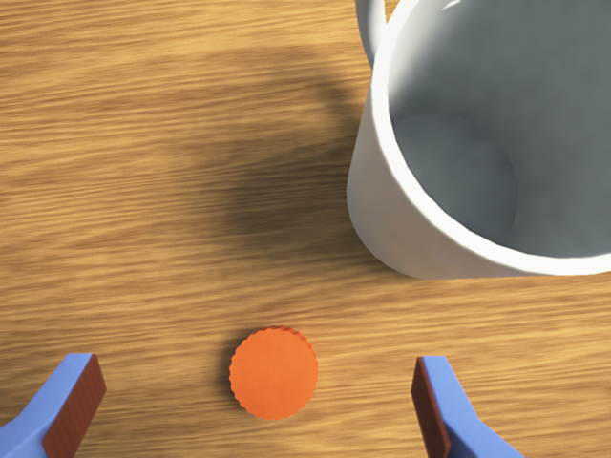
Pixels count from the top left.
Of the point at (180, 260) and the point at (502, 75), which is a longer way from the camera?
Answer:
point at (180, 260)
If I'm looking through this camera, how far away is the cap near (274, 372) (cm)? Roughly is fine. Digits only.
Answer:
16
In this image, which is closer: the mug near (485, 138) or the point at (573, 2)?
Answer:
point at (573, 2)
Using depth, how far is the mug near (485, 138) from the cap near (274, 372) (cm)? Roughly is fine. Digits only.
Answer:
13
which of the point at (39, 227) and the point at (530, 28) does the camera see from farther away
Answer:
point at (39, 227)
